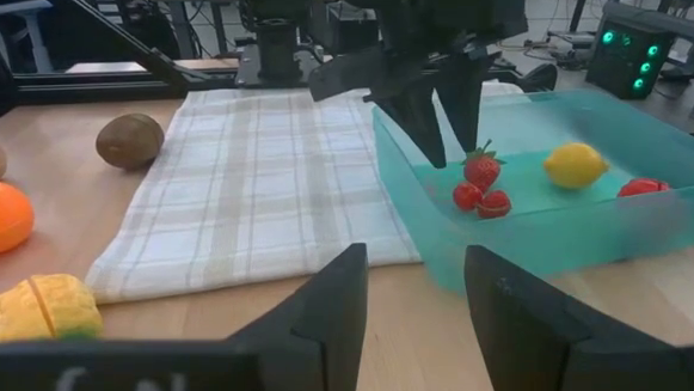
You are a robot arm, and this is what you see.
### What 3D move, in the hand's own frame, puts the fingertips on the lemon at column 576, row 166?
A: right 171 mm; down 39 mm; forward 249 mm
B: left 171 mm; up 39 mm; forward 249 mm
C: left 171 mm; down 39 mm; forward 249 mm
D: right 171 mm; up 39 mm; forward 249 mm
A

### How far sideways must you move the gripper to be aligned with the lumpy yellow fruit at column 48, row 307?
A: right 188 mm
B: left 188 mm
B

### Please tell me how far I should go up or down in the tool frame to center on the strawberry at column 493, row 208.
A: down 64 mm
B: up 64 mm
A

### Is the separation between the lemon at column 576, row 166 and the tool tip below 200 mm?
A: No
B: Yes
A

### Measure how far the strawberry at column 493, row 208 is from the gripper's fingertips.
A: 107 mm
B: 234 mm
B

